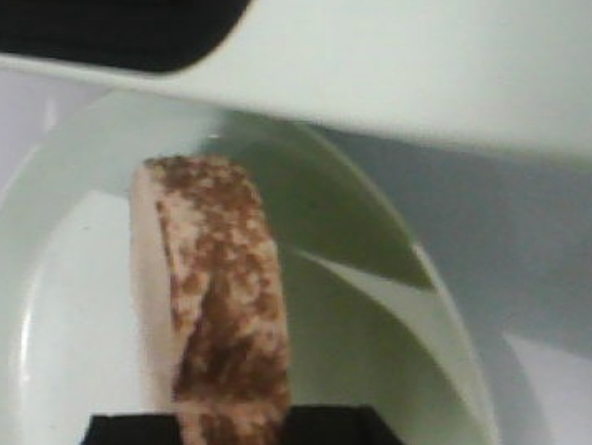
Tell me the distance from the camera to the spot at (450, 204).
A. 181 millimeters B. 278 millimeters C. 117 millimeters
A.
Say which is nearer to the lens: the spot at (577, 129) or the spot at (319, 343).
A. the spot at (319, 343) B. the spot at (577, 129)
B.
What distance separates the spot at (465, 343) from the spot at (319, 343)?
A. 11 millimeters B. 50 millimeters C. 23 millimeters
B.
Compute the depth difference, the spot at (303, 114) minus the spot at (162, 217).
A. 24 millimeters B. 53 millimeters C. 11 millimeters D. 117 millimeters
A.
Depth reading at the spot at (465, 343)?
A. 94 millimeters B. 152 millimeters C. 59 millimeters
B.
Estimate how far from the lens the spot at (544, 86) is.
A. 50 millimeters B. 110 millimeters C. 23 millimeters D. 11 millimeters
B.
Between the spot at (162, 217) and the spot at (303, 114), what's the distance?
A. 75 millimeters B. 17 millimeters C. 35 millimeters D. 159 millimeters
C.
